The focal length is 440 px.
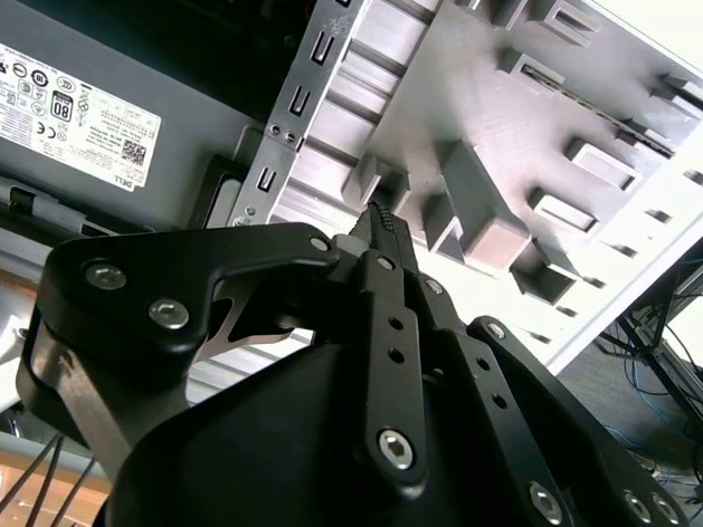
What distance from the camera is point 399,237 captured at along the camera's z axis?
15.0 centimetres

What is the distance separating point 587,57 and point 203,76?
0.266m

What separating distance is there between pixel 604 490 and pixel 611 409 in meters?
1.938

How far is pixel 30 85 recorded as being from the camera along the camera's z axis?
18.9cm

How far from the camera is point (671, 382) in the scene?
1.022 m

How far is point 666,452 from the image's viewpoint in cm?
183.1

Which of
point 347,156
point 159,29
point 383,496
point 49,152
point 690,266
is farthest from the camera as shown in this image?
point 690,266

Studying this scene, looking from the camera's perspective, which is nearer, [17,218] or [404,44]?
[17,218]

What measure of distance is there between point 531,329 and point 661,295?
0.990 m

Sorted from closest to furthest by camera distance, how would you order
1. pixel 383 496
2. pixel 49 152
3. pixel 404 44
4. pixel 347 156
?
pixel 383 496 → pixel 49 152 → pixel 404 44 → pixel 347 156

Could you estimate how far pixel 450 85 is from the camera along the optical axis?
0.326 metres

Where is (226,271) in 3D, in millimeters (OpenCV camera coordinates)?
(-26, 2, 92)

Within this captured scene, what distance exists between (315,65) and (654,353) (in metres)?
1.242

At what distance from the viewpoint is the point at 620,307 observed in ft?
1.430

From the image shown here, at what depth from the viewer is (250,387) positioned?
0.242 feet

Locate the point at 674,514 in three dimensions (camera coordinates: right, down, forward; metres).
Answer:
(0.059, 0.046, 0.081)

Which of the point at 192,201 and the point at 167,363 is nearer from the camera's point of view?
the point at 167,363

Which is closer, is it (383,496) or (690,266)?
(383,496)

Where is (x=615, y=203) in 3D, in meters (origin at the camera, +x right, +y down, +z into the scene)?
(0.221, -0.050, 0.369)

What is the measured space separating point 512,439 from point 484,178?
9.20 inches

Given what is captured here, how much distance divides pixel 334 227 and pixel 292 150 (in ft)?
0.699

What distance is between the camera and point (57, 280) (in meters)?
0.072

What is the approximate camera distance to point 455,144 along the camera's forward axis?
34.8cm
